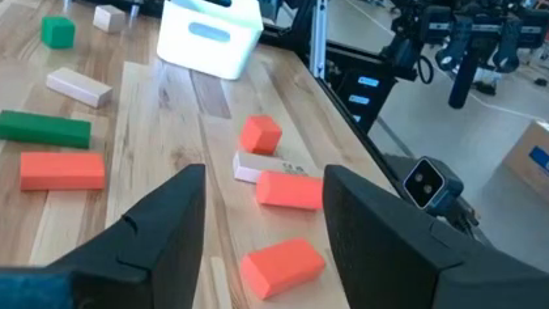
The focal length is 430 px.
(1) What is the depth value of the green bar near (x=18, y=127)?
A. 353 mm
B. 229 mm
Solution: A
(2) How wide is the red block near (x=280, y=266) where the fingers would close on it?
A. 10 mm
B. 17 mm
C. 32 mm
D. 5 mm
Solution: C
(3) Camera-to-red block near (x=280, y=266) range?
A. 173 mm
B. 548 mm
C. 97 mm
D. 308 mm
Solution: D
